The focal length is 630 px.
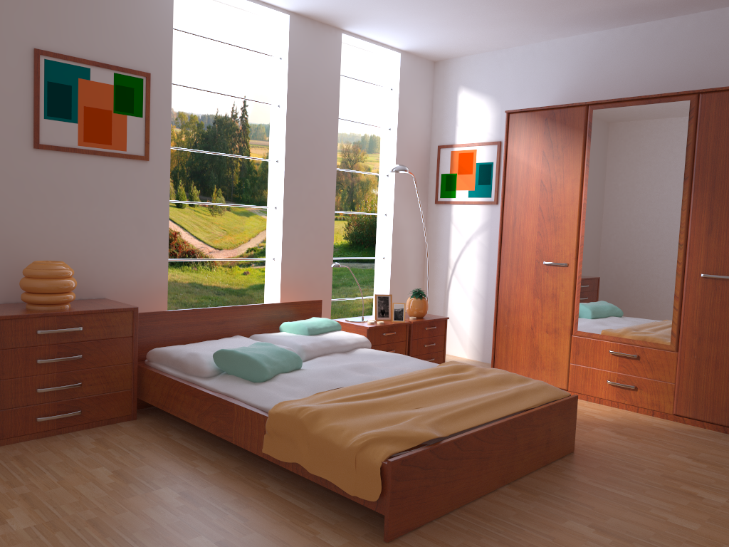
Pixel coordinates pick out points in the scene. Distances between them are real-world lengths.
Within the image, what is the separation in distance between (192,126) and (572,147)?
3.73 meters

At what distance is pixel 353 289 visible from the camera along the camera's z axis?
7.35m

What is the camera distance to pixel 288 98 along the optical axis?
4510 mm

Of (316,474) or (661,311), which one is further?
(661,311)

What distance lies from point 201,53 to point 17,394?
167 inches

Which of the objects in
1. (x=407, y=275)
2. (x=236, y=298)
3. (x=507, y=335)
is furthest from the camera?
(x=236, y=298)

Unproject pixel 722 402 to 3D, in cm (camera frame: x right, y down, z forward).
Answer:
(208, 75, 367)

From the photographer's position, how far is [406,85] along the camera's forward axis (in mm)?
5391

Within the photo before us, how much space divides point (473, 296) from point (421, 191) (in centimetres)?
105

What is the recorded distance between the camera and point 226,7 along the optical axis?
636cm

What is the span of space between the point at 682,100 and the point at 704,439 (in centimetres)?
198

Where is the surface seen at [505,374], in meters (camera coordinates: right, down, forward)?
(0.76, 0.54, 3.39)

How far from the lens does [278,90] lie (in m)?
4.57

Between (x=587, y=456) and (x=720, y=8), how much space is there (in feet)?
9.79

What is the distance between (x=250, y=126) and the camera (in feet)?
21.7

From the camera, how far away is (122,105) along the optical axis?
12.0ft

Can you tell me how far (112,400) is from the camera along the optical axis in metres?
3.35

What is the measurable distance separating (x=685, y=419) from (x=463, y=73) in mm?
3250

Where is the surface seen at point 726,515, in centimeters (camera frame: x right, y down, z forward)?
(147, 98, 257)

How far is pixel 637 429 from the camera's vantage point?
366cm

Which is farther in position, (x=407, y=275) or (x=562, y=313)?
(x=407, y=275)

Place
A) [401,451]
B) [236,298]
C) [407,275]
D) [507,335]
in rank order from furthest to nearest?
1. [236,298]
2. [407,275]
3. [507,335]
4. [401,451]

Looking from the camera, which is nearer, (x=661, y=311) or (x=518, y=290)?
(x=661, y=311)
